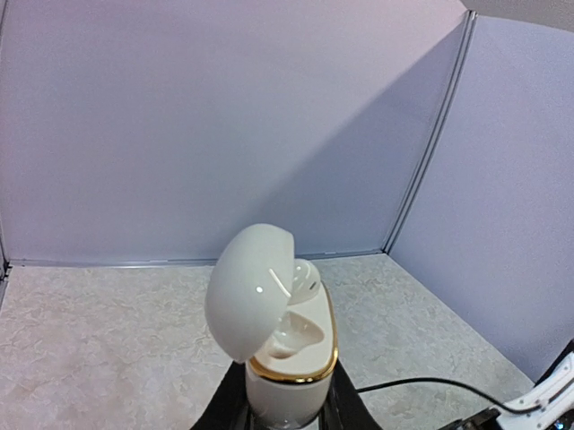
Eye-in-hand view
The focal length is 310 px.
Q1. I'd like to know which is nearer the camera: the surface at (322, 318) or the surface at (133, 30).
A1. surface at (322, 318)

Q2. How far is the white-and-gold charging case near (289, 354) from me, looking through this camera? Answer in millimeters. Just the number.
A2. 64

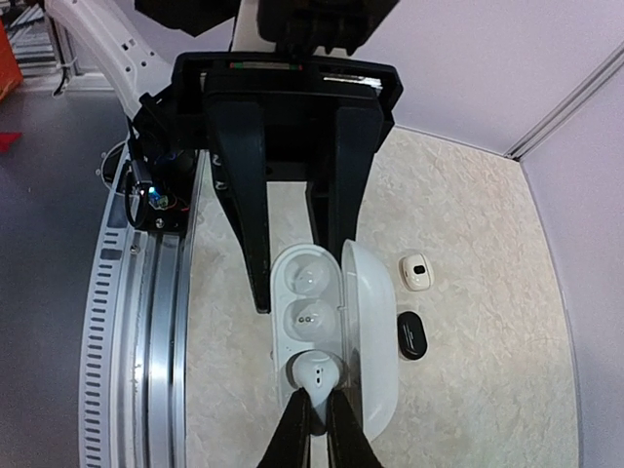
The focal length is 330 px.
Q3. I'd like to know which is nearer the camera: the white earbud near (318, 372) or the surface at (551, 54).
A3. white earbud near (318, 372)

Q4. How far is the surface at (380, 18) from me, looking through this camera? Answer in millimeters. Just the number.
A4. 80

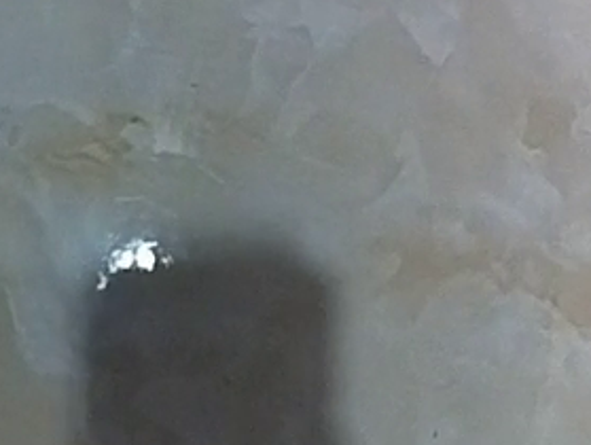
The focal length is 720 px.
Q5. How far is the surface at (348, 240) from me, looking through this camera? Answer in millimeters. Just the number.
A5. 108

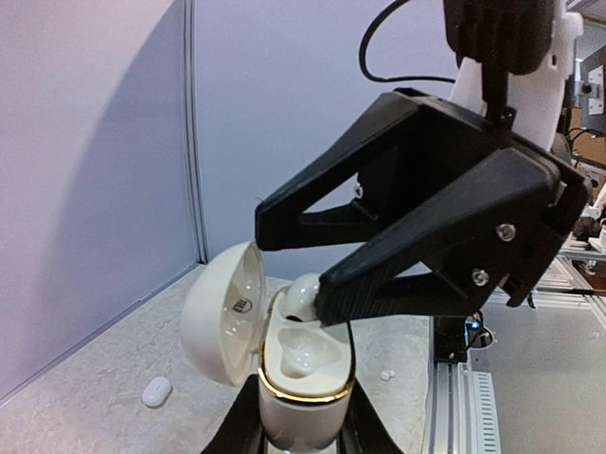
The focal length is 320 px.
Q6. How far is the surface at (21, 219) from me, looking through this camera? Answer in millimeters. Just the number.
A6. 469

